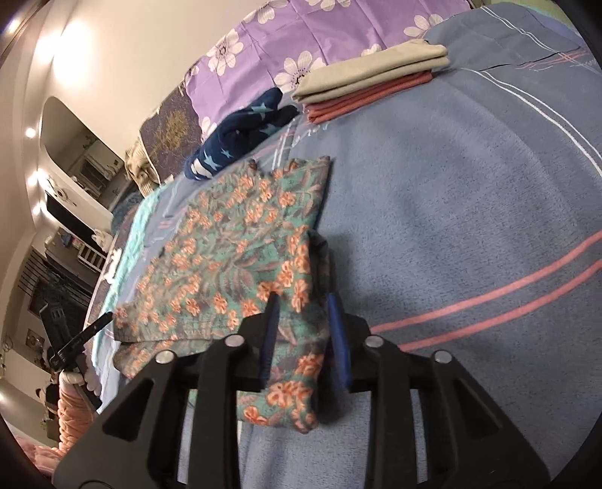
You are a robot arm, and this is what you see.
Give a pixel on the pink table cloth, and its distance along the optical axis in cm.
I can't see the pink table cloth here.
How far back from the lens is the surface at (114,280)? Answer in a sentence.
That's 68.8cm.
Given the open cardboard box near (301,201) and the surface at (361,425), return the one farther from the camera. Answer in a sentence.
I can't find the open cardboard box in this picture.
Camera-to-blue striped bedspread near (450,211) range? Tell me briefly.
Roughly 12.3cm.
